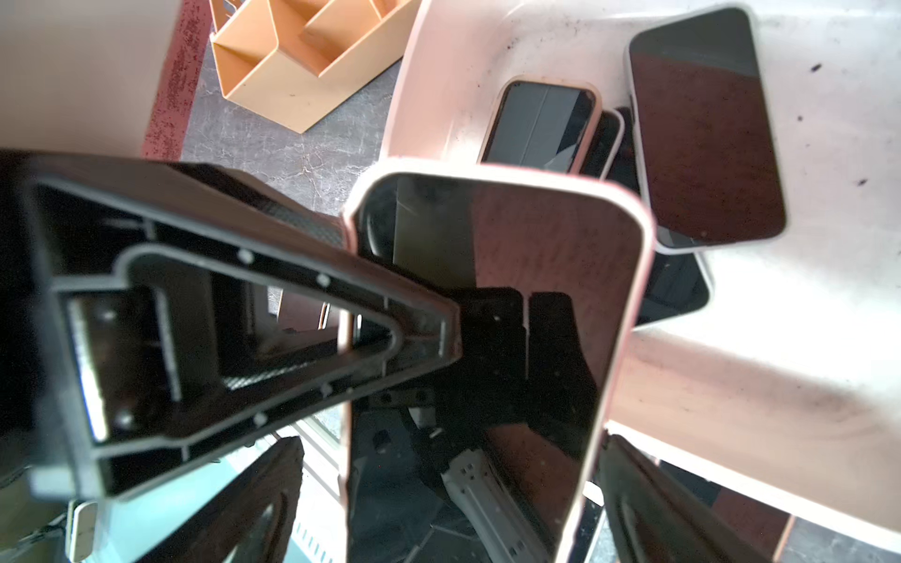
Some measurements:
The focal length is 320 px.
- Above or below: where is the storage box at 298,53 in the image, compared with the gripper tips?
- In the image, the storage box at 298,53 is above the gripper tips.
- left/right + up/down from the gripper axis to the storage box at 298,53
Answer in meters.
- In the tool frame, pointing the fingers straight at the storage box at 298,53 calls for a shift of 0.141 meters to the left and 0.131 meters up.
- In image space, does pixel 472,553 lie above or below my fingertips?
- Pixel 472,553 appears below the fingertips in the shot.
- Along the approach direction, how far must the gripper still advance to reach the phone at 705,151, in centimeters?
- That'd be 15.8 centimeters.
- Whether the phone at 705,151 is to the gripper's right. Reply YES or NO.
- YES
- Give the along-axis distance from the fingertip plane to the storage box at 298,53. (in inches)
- Still 11.4 inches.
